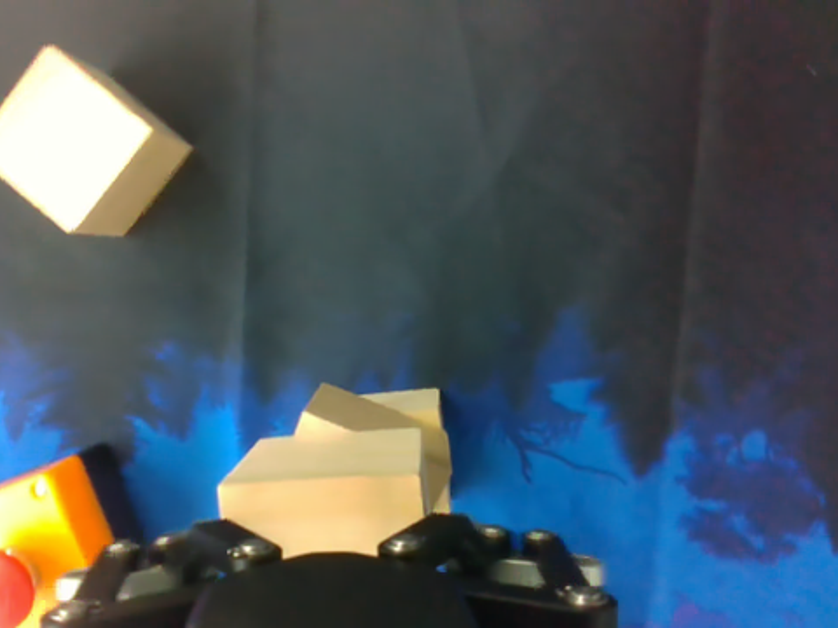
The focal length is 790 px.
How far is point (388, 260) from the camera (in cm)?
39.9
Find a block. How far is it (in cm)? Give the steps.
Location: (81, 149)
Endpoints: (11, 92), (149, 205)
Apparent size = sqrt((149 - 11)^2 + (205 - 92)^2) = 178 px
Real size: about 8.1 cm
Distance = focal length * real size / apparent size = 790 * 8.1 / 178 = 35.9 cm
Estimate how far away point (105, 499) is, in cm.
42.5
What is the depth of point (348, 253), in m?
0.401
